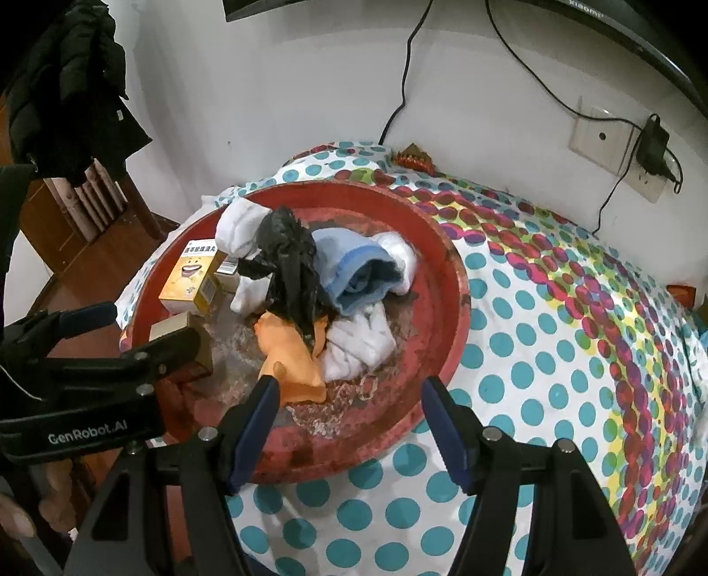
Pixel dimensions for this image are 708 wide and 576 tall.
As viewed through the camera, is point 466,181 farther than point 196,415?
Yes

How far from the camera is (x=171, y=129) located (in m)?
0.641

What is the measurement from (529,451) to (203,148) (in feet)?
3.090

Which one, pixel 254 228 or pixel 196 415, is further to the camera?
pixel 254 228

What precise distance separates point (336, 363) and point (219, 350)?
117 mm

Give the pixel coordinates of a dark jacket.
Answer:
(67, 89)

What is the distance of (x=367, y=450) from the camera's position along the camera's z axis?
14.2 cm

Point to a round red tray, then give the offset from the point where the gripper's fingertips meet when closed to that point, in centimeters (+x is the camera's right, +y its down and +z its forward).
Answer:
(447, 284), offset (8.5, -5.6, 9.8)

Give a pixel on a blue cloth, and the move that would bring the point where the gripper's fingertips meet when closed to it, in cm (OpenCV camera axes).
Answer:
(359, 266), offset (0.5, -6.3, 5.1)

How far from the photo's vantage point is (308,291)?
15.7 cm

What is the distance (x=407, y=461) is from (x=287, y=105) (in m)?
0.589

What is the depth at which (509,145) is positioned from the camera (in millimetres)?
289

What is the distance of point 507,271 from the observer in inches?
10.22

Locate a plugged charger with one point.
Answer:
[652,148]

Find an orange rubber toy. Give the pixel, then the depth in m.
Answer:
[288, 350], 0.176 m

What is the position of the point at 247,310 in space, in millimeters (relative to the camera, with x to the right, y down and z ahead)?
(-85, 3, 218)

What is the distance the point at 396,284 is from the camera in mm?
206

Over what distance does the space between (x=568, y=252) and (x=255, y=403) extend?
1.276 ft

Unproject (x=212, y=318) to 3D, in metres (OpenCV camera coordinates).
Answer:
(-0.138, 0.013, 0.251)

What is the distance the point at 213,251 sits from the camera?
26.3 cm

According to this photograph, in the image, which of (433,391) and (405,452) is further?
(405,452)

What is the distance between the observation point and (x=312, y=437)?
0.182m

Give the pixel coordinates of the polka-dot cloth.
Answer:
[553, 355]
